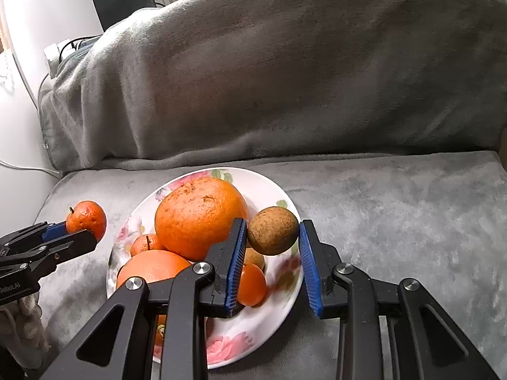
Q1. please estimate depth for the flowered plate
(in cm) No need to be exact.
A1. 11 cm

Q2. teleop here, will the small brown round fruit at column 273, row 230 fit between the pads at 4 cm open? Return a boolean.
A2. True

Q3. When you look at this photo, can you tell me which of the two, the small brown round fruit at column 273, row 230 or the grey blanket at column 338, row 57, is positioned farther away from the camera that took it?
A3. The grey blanket

